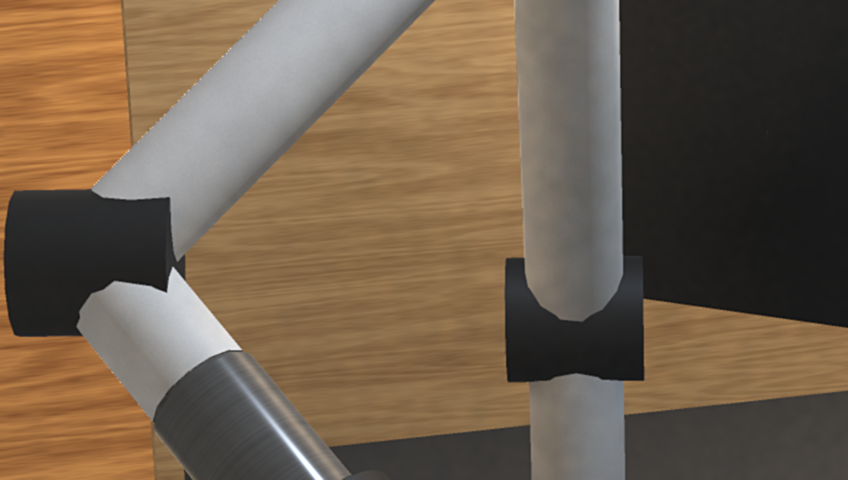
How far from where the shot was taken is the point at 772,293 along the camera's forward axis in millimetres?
1634

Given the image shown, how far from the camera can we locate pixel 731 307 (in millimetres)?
1647

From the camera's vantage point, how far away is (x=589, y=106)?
145.3 centimetres

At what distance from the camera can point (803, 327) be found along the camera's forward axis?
190.7 centimetres

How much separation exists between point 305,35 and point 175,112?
60 mm

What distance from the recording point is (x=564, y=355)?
153.6 cm

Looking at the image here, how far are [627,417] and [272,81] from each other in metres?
0.56

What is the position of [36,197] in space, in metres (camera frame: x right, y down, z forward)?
(-0.152, -0.017, 1.317)

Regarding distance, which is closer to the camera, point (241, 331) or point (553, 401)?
point (553, 401)

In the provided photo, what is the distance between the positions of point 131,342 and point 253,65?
12.2 centimetres

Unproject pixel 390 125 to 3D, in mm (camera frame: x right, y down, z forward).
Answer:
(-18, -62, 1819)

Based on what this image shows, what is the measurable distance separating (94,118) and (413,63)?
4.399 ft

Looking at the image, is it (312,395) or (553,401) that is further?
(312,395)

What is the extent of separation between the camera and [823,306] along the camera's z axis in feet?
5.33

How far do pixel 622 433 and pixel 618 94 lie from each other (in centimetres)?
18.6

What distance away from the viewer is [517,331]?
1.53 metres

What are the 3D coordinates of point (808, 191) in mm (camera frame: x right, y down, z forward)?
(185, -23, 1607)

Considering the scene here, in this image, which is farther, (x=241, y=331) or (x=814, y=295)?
(x=241, y=331)

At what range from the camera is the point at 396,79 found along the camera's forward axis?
71.25 inches

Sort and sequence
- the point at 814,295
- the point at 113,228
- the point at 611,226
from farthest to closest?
the point at 814,295 > the point at 611,226 > the point at 113,228

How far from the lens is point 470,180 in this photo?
1.84 meters

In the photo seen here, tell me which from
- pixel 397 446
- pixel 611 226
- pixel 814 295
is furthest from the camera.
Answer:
pixel 397 446

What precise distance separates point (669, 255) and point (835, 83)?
0.13 metres
